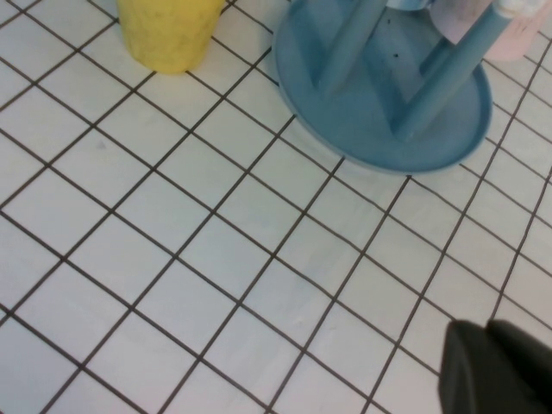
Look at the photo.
Q: Tell me how much more distant the stand at pixel (379, 104) is than pixel (436, 381). No need to be exact.
A: 8 centimetres
Q: How far is pixel (203, 241) away from the stand at pixel (379, 104)? No need to be exact.
A: 19 centimetres
Q: What's the straight distance from pixel (436, 381) over to pixel (205, 141)? No need to be exact.
A: 22 centimetres
Q: Looking at this photo, what's the depth of pixel (205, 141)? No need to be exact.
A: 36 centimetres
Q: Measure the straight-line distance from pixel (112, 48) to pixel (144, 18). No need to be exact.
A: 6 centimetres
